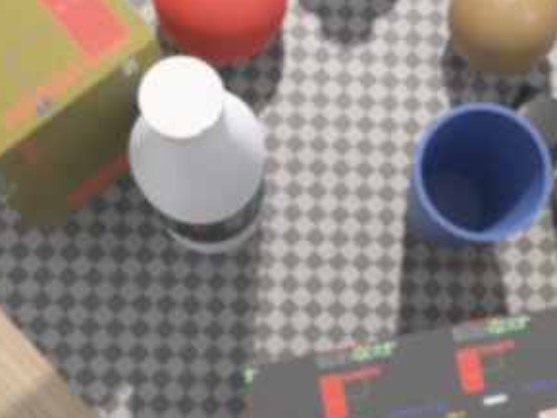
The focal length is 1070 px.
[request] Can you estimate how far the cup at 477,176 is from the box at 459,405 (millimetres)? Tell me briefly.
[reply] Around 235 millimetres, point to point.
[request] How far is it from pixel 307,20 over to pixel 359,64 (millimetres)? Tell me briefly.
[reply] Somewhere around 41 millimetres.
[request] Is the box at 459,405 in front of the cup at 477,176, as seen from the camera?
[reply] yes
